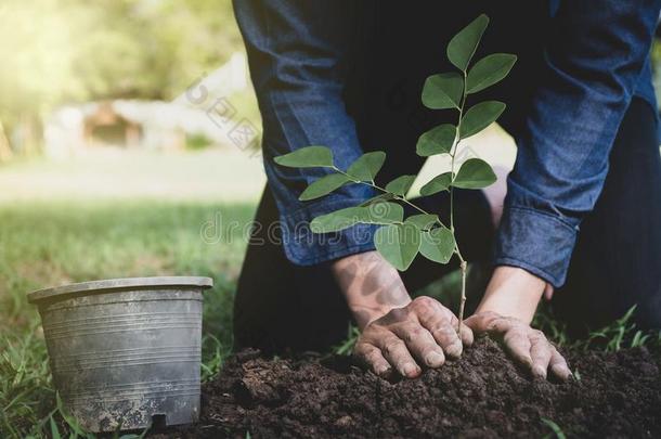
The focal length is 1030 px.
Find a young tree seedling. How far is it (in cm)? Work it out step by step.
Pixel: (429, 143)
Edges: (375, 245), (488, 17)
Size in pixels = √((488 − 375)² + (245 − 17)²) = 254 px
Real size ≈ 24.4 cm
Depth = focal length × real size / size in pixels = 1030 × 24.4 / 254 = 98.9 cm
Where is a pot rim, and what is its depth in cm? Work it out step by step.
Pixel: (118, 285)
Edges: (27, 296), (211, 279)
Size in pixels = √((211 − 27)² + (296 − 279)²) = 185 px
Real size ≈ 18.2 cm
Depth = focal length × real size / size in pixels = 1030 × 18.2 / 185 = 101.3 cm
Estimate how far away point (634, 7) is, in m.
1.197
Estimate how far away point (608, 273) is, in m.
1.431
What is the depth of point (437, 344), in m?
1.020
